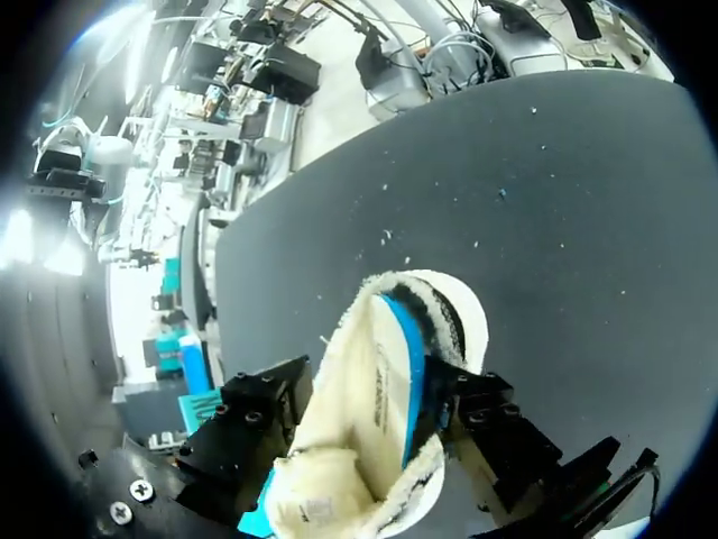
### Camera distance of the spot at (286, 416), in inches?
~2.9 in

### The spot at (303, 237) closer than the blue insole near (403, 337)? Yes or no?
no

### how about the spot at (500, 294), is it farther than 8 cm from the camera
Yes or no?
yes

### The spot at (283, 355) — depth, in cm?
~26.9 cm

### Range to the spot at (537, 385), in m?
~0.102 m

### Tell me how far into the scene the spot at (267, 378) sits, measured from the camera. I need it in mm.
~80 mm

